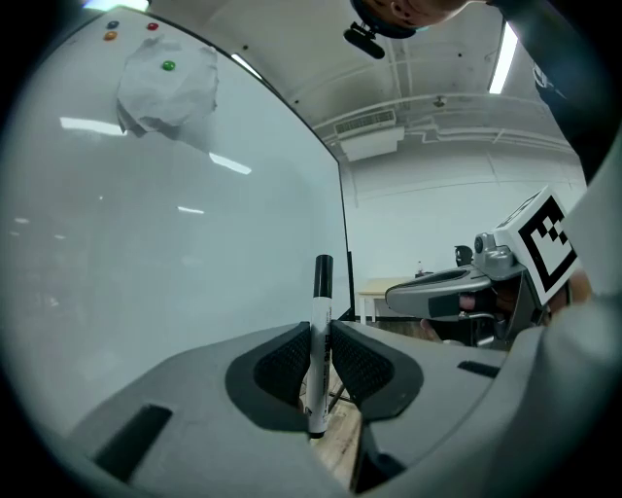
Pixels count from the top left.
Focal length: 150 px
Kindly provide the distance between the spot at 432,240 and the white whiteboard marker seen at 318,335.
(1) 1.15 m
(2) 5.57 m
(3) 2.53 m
3
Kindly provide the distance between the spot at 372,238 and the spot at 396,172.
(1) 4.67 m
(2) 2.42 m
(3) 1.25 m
3
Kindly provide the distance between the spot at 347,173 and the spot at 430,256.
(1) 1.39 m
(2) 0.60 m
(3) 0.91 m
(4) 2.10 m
4
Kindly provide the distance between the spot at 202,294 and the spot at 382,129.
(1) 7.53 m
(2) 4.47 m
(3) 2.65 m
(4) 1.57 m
3
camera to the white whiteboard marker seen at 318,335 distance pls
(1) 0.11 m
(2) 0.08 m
1
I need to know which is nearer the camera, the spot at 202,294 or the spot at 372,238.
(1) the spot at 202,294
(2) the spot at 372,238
1
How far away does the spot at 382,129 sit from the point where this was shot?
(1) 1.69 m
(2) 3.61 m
1
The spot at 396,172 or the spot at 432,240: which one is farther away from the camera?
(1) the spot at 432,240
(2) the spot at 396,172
2
